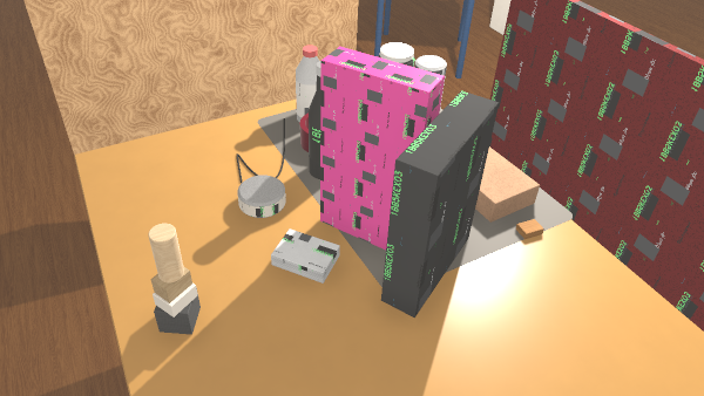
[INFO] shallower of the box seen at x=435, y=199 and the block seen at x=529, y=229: box
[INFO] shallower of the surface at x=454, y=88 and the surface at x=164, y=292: surface at x=164, y=292
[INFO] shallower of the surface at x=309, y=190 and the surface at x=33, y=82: surface at x=309, y=190
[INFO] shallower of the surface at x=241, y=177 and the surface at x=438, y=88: surface at x=438, y=88
